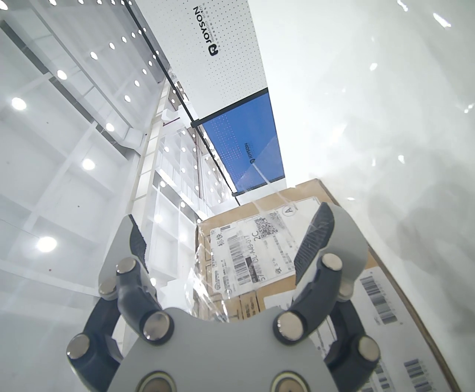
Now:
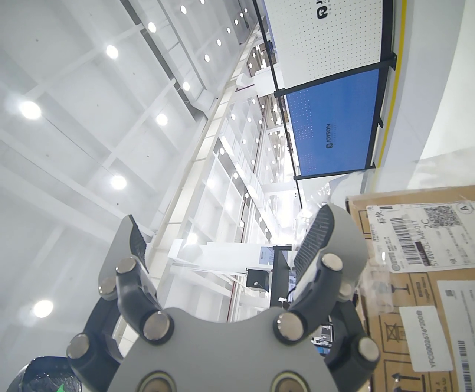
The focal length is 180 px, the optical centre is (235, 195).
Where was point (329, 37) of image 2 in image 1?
[227, 68]
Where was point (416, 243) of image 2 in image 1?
[246, 260]
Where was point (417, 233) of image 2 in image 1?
[248, 248]
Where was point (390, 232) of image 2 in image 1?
[226, 253]
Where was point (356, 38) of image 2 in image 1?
[249, 66]
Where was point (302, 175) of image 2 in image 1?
[238, 191]
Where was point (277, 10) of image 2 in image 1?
[174, 50]
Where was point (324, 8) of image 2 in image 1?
[214, 45]
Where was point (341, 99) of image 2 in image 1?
[252, 119]
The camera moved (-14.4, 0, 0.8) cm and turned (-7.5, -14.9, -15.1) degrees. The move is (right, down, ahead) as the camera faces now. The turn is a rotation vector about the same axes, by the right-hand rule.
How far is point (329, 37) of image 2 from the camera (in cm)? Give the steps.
Same point in image 1: (227, 68)
Lens distortion: too large to triangulate
Depth by eye ≈ 158.3 cm
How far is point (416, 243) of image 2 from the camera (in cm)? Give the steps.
Same point in image 1: (246, 260)
Lens distortion: too large to triangulate
Depth by eye ≈ 17.9 cm
